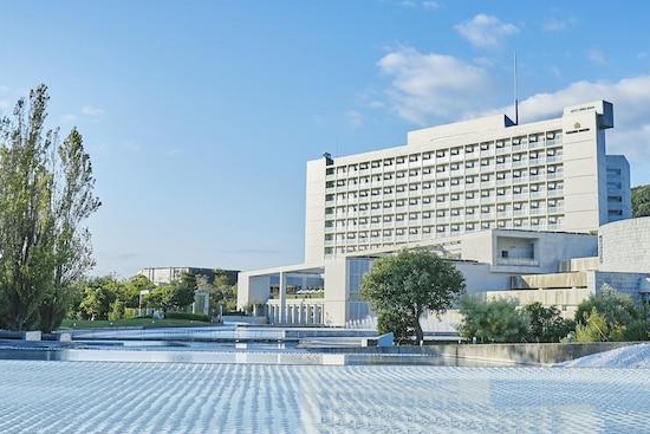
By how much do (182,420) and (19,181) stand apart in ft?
66.7

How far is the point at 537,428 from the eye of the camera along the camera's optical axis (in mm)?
5577

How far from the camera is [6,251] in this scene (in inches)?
932

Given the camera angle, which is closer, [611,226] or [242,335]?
[242,335]

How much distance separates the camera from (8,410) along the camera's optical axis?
6.32 m

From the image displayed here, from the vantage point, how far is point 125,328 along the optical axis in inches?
1449

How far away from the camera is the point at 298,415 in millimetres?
6280

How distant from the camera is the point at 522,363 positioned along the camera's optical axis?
54.0 ft

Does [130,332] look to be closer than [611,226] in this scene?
Yes

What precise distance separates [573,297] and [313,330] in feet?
42.6

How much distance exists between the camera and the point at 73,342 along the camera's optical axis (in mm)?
23676

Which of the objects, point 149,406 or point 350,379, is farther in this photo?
point 350,379

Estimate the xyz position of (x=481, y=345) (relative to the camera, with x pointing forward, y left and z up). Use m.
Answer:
(17.86, -3.60, -2.96)

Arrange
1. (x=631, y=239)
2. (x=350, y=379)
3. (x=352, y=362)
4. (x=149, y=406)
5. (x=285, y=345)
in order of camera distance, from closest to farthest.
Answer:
(x=149, y=406), (x=350, y=379), (x=352, y=362), (x=285, y=345), (x=631, y=239)

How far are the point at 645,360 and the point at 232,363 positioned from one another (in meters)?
7.76

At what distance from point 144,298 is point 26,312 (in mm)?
36166

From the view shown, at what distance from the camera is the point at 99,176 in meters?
26.4

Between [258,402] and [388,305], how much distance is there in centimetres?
1777

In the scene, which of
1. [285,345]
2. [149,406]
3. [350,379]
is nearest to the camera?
[149,406]

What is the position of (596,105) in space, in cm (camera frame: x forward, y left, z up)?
(7551, -2668, 1094)

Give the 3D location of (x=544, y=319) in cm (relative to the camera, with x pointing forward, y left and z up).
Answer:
(2084, -589, -276)

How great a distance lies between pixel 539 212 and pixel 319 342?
56586 millimetres

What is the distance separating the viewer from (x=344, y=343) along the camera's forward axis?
26722 millimetres
